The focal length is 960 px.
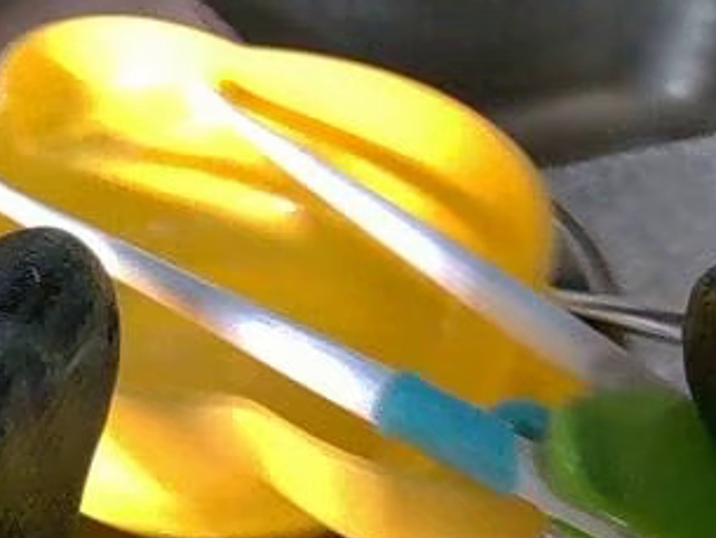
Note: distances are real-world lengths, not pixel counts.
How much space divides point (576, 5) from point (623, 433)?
1.714 feet

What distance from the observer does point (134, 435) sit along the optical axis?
12.6cm

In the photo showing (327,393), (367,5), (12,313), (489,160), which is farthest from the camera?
(367,5)

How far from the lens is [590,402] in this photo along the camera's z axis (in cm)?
10.6

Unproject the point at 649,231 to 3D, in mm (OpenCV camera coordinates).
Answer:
(64, -8, 209)

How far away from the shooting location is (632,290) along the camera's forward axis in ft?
0.635

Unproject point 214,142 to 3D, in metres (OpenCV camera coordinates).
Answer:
(-0.033, -0.029, 0.216)

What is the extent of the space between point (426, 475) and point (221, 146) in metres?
0.123

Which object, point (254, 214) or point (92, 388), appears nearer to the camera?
point (92, 388)

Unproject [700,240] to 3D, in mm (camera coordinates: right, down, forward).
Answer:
(74, -6, 206)

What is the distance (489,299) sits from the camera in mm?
135

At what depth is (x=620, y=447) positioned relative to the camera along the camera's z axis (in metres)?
0.101

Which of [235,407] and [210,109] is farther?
[210,109]

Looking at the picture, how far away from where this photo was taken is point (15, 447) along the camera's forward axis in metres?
0.073

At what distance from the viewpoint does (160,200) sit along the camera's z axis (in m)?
0.213

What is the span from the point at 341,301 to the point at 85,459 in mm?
114

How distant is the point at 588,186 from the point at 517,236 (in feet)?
0.188

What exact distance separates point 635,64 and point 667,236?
448 millimetres

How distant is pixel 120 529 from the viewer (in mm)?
140

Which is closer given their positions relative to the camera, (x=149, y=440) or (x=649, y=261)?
(x=149, y=440)

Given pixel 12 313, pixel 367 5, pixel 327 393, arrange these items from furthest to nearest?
pixel 367 5
pixel 327 393
pixel 12 313

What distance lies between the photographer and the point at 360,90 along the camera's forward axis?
0.680ft

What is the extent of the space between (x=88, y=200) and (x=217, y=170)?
0.031 meters
